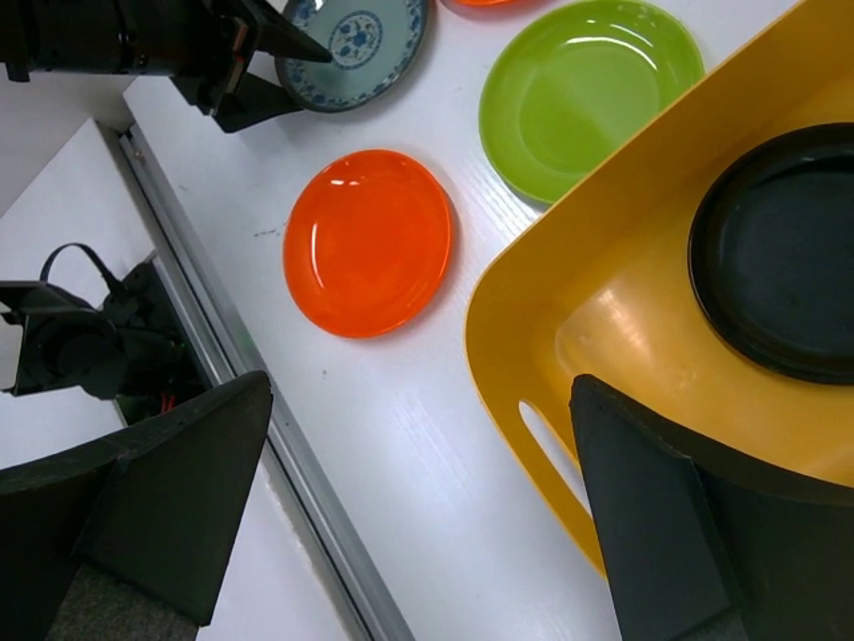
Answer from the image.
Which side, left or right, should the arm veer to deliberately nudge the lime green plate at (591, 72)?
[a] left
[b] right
[b] right
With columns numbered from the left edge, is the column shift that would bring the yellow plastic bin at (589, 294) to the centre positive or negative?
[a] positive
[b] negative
[b] negative
